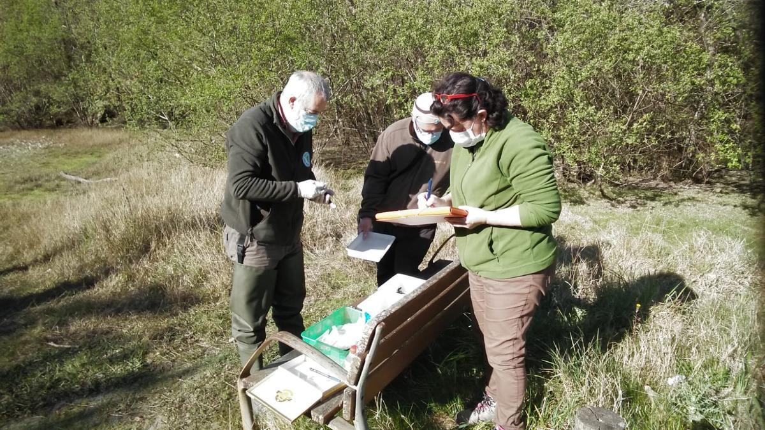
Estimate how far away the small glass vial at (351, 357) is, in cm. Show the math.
Edges: (355, 345), (345, 369)
Real span ≈ 11.7 cm
Span in pixels = √((355 - 345)² + (369 - 345)²) = 26 px
Focal length ≈ 490 px
Depth = focal length · real span / span in pixels = 490 · 11.7 / 26 = 220.5 cm
